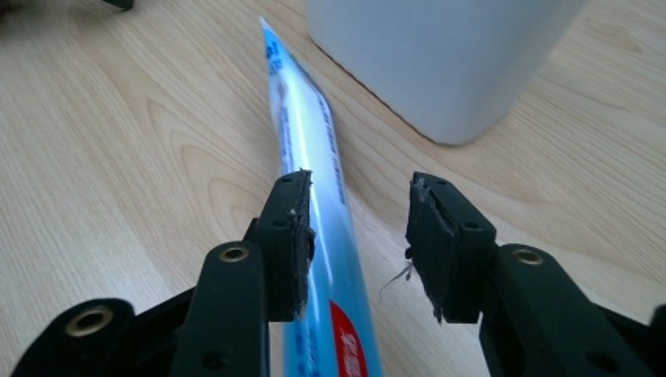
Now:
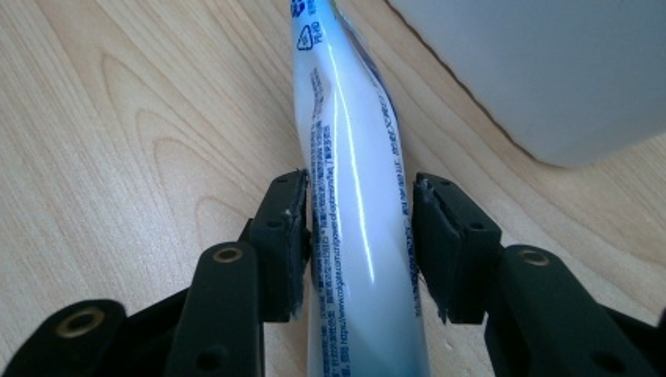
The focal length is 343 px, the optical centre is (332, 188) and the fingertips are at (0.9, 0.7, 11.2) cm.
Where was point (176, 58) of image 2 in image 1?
[196, 100]
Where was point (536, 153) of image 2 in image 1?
[435, 138]
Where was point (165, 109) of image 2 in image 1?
[189, 129]
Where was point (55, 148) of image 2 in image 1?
[116, 156]
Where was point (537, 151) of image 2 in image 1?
[435, 136]
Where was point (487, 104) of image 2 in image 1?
[398, 110]
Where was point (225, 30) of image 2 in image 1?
[228, 83]
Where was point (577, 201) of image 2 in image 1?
[469, 168]
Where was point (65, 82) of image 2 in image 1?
[124, 118]
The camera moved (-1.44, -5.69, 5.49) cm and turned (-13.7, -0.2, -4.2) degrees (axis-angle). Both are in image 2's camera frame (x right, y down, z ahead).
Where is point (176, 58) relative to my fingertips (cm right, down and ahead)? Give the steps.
In image 1: (196, 100)
Lens distortion: small
With the camera's turn undone = (196, 100) rotated by (13.7, 0.2, 4.2) degrees = (194, -6)
Parallax in y = -6 - 58 = -64 px
Pixels from centre = -6 - 188 = -194 px
Depth = (focal length · move down - pixels from centre · move ahead) / parallax = (343 · (-5.69) - (-194) · 5.49) / (-64) = (-1951.67 - (-1065.06)) / (-64) = -886.61 / (-64) = 13.9 cm
Right of the camera = (x - centre x) · depth / focal length = (176 - 332) · 13.9 / 343 = -6.3 cm
Down from the camera = (y - centre y) · depth / focal length = (58 - 188) · 13.9 / 343 = -5.3 cm
Offset = (right, down, depth) - fingertips = (-6.3, -5.3, 13.9) - (0.9, 0.7, 11.2) = (-7.2, -6.0, 2.7) cm
If I closed now, would that point be between the fingertips? no
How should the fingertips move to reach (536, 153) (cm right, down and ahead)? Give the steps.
In image 1: (435, 138)
Lens distortion: small
With the camera's turn undone = (435, 138) rotated by (13.7, 0.2, 4.2) degrees = (450, 58)
Parallax in y = 58 - 153 = -95 px
Pixels from centre = 58 - 188 = -130 px
Depth = (focal length · move down - pixels from centre · move ahead) / parallax = (343 · (-5.69) - (-130) · 5.49) / (-95) = (-1951.67 - (-713.7)) / (-95) = -1237.97 / (-95) = 13.0 cm
Right of the camera = (x - centre x) · depth / focal length = (536 - 332) · 13.0 / 343 = 7.7 cm
Down from the camera = (y - centre y) · depth / focal length = (153 - 188) · 13.0 / 343 = -1.3 cm
Offset = (right, down, depth) - fingertips = (7.7, -1.3, 13.0) - (0.9, 0.7, 11.2) = (6.8, -2.0, 1.8) cm
If I closed now, would that point be between the fingertips? no
